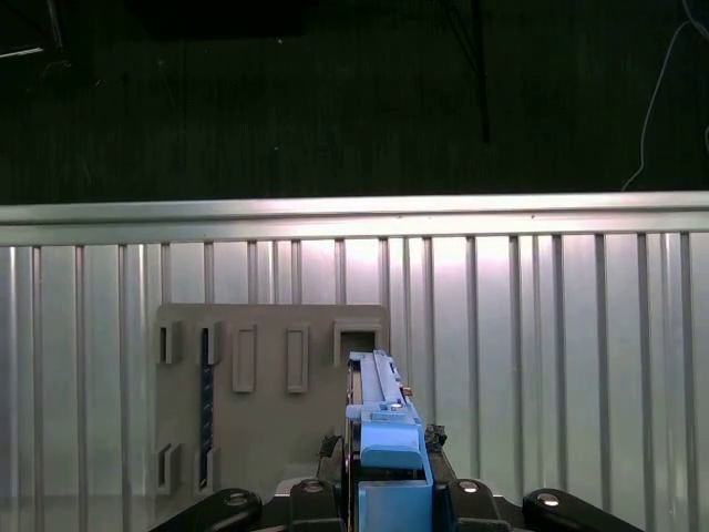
How far away does pixel (63, 197) sit from the point where this was shot, in feet? Roughly is fine.

Roughly 4 feet

From this vantage point, how far off is pixel (495, 77), in feet? Roughly is fine.

Roughly 4 feet

Where along the depth axis is pixel (101, 120), counting from the camera, in feet? Roughly is fine.

Roughly 4 feet

Can you measure the table at (554, 333) to pixel (236, 440), in feet? Roughly is fine.

Roughly 1 foot

What depth does the camera see pixel (625, 17) at, in feet? Roughly is fine.

Roughly 4 feet

Which has the lower depth value, the table at (554, 333) or pixel (659, 185)?

The table at (554, 333)

